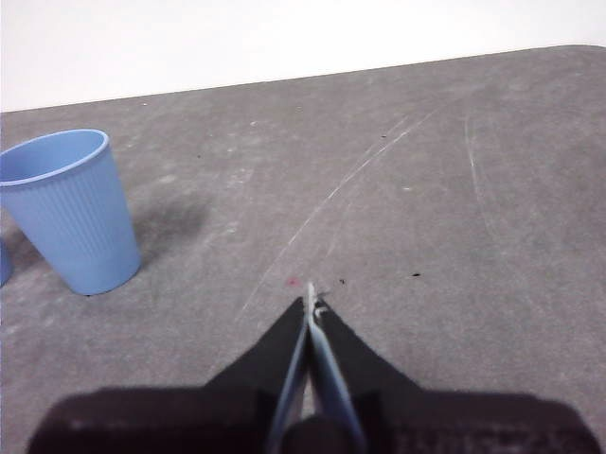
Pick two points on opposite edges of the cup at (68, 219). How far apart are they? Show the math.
True span: about 12.5 cm
Opposite edges: (45, 135), (89, 295)
Span in pixels = sqrt((89 - 45)^2 + (295 - 135)^2) = 166 px
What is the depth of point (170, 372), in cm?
25.8
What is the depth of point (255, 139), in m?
0.532
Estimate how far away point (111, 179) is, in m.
0.298
